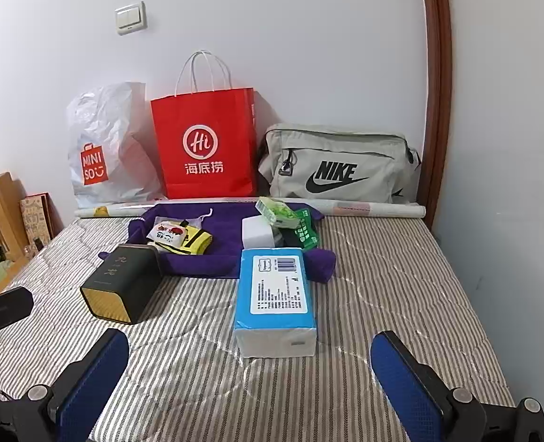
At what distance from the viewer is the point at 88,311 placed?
0.382 m

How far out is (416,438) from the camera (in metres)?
0.064

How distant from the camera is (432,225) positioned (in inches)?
31.12

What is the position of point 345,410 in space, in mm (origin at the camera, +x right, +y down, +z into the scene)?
(83, 199, 256)

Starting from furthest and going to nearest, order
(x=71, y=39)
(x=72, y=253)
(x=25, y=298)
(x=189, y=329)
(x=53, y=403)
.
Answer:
(x=71, y=39), (x=72, y=253), (x=189, y=329), (x=25, y=298), (x=53, y=403)

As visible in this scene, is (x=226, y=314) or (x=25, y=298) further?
(x=226, y=314)

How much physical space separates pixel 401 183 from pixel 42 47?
116.7 cm

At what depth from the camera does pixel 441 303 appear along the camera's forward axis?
393 mm

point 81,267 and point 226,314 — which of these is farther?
point 81,267

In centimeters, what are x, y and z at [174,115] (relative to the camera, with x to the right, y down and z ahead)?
(-22.4, -25.3, 62.8)

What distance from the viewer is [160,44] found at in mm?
635

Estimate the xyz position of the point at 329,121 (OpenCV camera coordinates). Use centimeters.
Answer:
(15.5, -26.5, 73.4)

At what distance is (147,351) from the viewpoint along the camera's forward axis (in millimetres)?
326

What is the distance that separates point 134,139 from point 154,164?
0.346ft

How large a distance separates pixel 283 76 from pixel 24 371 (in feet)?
2.674

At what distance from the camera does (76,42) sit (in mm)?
608

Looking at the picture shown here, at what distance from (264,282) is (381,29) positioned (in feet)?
2.285

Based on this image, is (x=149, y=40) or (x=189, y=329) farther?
(x=149, y=40)

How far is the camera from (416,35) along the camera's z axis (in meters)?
0.595

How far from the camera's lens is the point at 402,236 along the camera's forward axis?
1.856 ft

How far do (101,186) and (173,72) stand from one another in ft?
1.164

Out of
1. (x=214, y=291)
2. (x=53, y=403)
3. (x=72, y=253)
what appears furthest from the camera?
(x=72, y=253)

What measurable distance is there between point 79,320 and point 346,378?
1.304 ft
